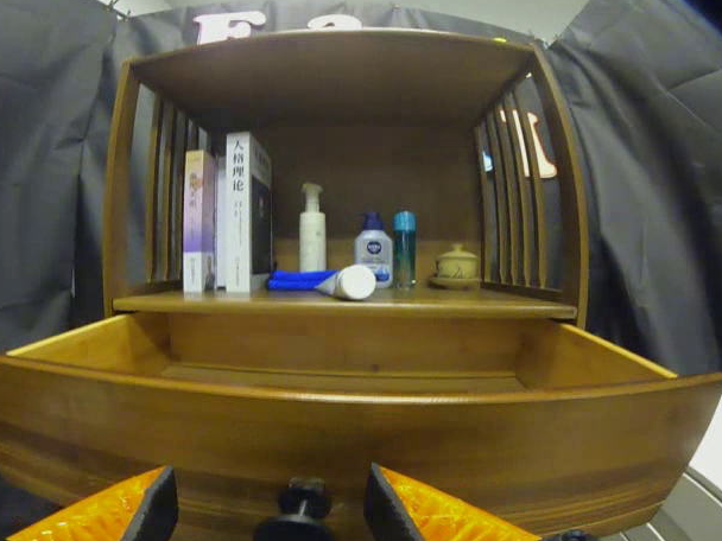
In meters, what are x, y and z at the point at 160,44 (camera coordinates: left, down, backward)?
(0.583, -0.905, -0.960)

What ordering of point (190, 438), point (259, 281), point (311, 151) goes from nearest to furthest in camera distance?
point (190, 438), point (259, 281), point (311, 151)

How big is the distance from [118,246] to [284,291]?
9.34 inches

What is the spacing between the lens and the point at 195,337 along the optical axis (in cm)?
46.9

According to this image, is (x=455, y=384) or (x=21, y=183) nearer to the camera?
(x=455, y=384)

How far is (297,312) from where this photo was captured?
1.252 ft

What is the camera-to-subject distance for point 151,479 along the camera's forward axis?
0.106 meters

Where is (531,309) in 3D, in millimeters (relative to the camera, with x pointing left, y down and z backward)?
(-183, 40, -385)

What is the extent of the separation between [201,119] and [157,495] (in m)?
0.697

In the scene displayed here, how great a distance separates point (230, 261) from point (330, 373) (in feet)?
0.732

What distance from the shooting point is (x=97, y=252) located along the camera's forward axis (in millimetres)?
791

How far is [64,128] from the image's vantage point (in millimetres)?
765

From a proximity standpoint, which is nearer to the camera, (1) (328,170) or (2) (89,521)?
(2) (89,521)

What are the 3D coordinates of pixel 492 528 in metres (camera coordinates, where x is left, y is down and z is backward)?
(-0.047, 0.087, -0.090)

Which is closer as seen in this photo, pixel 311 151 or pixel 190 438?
pixel 190 438

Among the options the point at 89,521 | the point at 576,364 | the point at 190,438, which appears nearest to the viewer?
the point at 89,521

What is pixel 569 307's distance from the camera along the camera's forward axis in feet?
1.269

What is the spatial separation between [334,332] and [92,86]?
1.126m

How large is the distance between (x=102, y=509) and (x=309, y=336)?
1.284 feet

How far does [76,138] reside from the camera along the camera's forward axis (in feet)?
2.630

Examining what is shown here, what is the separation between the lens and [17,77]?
58.4cm

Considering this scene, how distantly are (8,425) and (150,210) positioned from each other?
39.1 cm

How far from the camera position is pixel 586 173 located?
1.055 m
